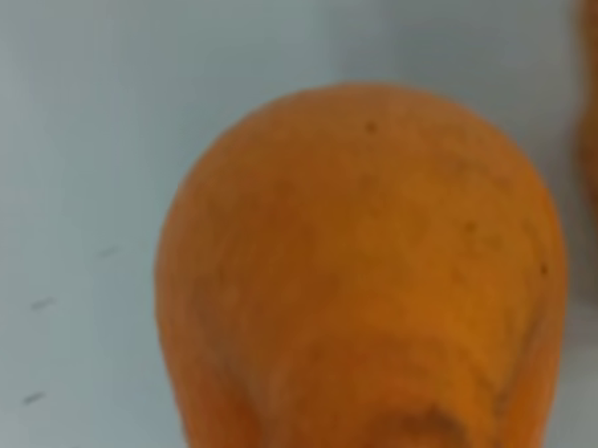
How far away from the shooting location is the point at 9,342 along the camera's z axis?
316 mm

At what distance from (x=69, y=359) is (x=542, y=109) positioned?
0.218 meters

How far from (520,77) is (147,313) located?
0.184 m

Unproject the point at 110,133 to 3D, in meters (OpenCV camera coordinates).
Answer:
(-0.075, -0.036, 0.333)

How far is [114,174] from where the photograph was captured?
33.0 cm

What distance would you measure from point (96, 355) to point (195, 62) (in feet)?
0.409

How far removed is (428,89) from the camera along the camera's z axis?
34.0 cm

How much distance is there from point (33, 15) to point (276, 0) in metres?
0.098

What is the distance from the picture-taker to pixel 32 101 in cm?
33.5

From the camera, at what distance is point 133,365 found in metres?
0.316

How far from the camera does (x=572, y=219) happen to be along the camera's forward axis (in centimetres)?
33.2

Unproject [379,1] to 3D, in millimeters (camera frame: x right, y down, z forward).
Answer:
(35, -95, 347)

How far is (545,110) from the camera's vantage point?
340mm

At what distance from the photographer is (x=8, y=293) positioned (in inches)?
12.58

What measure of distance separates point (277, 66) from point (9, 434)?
0.178 metres

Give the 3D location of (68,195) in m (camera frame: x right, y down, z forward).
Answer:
(-0.091, -0.011, 0.328)

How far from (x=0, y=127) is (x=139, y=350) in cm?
10.5

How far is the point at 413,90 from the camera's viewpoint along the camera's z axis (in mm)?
328
